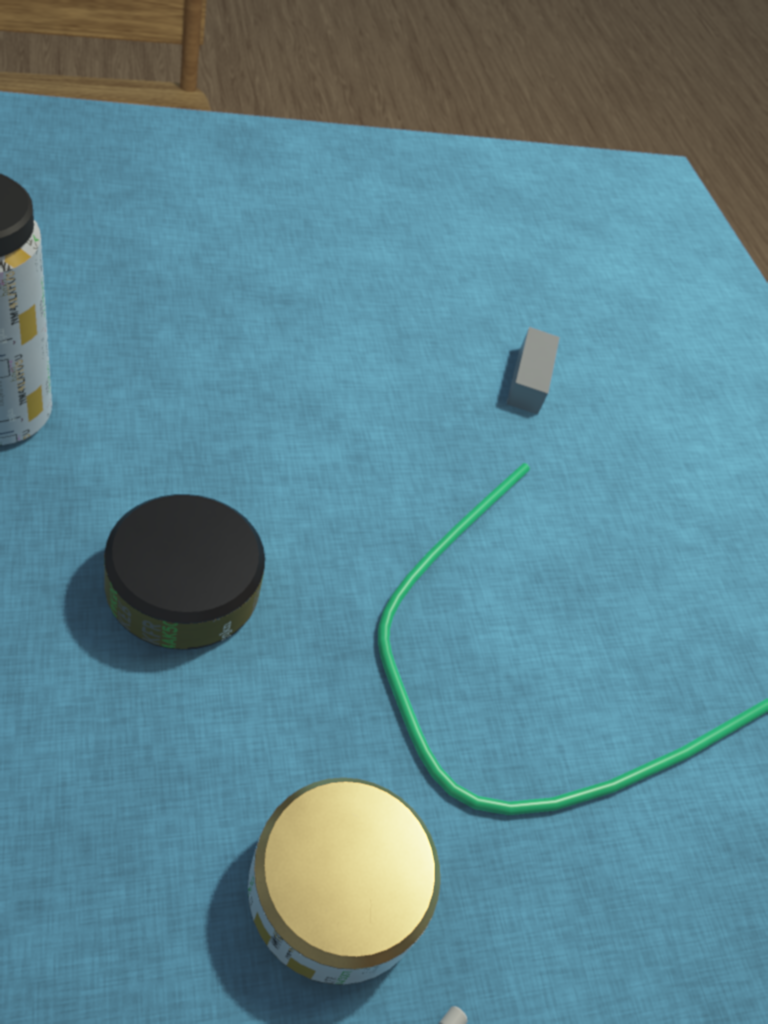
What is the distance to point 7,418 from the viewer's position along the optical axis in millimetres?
559

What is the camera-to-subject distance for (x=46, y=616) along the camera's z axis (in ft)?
1.695

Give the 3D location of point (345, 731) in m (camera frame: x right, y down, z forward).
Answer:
(-0.020, 0.116, 0.512)

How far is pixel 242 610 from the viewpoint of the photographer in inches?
20.33

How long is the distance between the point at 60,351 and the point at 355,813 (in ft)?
1.206

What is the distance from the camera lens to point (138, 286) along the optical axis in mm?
693

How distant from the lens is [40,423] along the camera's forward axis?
58.4cm

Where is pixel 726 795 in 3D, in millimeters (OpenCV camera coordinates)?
(190, 157, 538)

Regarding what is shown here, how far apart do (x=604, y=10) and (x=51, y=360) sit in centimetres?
337.2

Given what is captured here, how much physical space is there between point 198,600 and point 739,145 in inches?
117.34

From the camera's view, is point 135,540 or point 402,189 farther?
point 402,189

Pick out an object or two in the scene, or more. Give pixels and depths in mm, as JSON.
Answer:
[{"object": "block", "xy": [533, 371], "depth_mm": 694}]

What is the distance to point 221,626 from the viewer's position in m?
0.512

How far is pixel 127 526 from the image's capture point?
0.521 metres

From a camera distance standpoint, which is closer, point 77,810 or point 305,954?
point 305,954

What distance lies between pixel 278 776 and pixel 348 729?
0.046 metres

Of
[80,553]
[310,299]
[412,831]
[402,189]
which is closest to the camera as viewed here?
[412,831]

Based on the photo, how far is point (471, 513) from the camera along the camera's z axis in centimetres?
61.8
